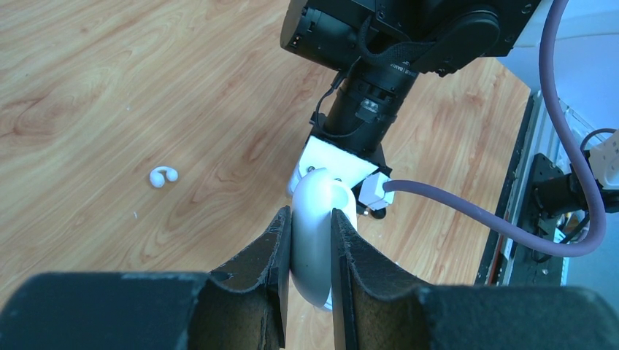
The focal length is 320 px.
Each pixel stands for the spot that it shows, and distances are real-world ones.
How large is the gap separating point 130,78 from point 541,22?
405mm

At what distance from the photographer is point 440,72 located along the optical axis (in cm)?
23.3

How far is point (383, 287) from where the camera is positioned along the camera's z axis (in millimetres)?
66

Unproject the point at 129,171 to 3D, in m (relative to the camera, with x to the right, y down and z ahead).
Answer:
(-0.200, -0.007, 0.338)

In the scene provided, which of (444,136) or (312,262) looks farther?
(444,136)

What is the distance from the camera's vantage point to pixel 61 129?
328 millimetres

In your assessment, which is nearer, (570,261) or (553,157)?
(570,261)

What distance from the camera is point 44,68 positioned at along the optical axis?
34.1 cm

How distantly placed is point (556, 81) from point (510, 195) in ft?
1.15

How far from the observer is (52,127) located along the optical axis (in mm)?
325

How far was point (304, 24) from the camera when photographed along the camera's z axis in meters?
0.22

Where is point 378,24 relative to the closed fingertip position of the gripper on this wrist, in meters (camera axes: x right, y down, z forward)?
(0.045, -0.123, 0.066)

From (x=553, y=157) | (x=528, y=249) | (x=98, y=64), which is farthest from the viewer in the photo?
(x=553, y=157)

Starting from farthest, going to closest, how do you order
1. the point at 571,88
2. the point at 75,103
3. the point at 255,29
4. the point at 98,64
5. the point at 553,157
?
1. the point at 571,88
2. the point at 553,157
3. the point at 255,29
4. the point at 98,64
5. the point at 75,103

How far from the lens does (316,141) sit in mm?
225

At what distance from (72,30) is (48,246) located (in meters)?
0.25

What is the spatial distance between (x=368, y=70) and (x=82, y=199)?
0.30 m

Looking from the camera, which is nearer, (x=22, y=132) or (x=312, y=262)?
(x=312, y=262)

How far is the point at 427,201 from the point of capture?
0.47 metres

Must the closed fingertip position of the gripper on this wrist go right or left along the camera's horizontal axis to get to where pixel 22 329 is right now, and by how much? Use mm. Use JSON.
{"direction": "left", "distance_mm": 27}

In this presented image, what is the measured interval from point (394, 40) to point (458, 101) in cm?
41.0

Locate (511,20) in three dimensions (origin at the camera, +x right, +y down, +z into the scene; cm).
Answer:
(12.3, -9.9, 19.6)

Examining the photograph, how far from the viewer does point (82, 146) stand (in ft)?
1.08

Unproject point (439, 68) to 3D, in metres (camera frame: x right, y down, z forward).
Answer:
(0.090, -0.080, 0.228)

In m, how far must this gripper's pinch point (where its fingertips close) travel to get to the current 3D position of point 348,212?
0.02

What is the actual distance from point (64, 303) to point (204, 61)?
43.8cm

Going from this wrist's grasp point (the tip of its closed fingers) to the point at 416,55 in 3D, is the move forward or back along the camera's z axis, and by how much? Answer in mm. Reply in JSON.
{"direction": "forward", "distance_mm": 74}
